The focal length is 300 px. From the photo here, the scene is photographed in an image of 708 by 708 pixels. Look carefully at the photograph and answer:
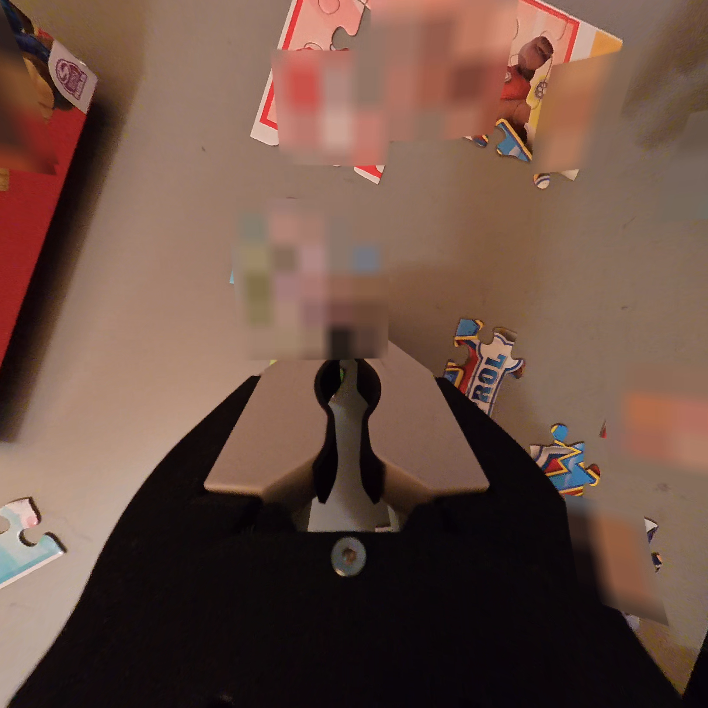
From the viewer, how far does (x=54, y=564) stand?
5.80 inches

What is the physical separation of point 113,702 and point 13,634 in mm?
202

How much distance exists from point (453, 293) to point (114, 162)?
6.99 inches

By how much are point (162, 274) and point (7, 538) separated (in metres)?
0.15

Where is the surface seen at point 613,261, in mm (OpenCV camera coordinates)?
(144, -51, 164)

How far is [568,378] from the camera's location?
166mm

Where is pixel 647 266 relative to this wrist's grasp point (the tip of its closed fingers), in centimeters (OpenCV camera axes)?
(16.4, -3.5, 1.4)

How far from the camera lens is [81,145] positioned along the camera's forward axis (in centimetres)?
13.9

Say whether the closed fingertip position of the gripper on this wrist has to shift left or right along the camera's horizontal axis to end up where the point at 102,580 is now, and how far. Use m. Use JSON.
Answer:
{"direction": "left", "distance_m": 0.043}

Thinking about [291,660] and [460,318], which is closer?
[291,660]

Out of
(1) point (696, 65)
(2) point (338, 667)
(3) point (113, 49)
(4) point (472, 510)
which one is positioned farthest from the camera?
(1) point (696, 65)

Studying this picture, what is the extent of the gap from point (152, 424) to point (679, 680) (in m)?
0.34

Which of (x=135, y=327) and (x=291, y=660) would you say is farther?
(x=135, y=327)

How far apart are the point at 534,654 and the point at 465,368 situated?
130 millimetres

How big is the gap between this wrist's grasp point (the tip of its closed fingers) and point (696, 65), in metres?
0.23

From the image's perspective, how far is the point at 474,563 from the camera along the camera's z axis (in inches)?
1.95

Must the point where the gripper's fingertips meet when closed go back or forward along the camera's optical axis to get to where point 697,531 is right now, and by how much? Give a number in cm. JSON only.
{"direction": "forward", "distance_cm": 2.4}

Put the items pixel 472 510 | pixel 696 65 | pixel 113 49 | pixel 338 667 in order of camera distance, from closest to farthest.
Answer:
pixel 338 667 → pixel 472 510 → pixel 113 49 → pixel 696 65

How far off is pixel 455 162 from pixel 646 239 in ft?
0.38

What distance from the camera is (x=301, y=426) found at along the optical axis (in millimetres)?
79

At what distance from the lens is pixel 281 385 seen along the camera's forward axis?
0.308 feet

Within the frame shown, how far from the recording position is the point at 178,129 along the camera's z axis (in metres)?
0.14

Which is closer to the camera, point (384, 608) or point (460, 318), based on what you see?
point (384, 608)

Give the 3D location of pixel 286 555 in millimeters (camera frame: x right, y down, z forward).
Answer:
(-11, 34, 50)

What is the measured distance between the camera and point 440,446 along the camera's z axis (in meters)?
0.07

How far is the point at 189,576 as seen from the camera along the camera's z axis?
0.05m

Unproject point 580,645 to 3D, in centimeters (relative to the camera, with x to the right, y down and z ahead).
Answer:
(3.1, 4.0, 4.1)
